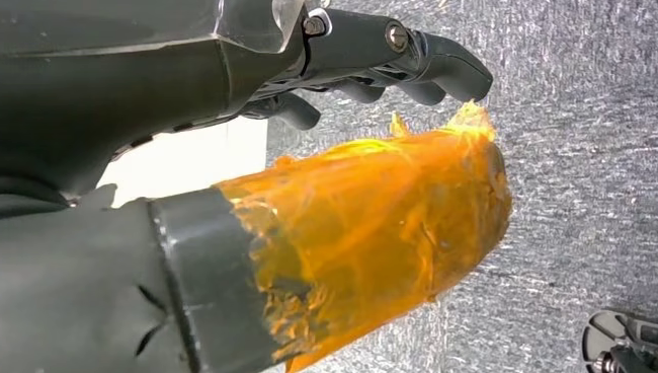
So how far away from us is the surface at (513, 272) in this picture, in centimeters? 64.0 cm
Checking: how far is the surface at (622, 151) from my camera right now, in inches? 20.4 in
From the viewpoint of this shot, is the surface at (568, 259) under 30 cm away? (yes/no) no
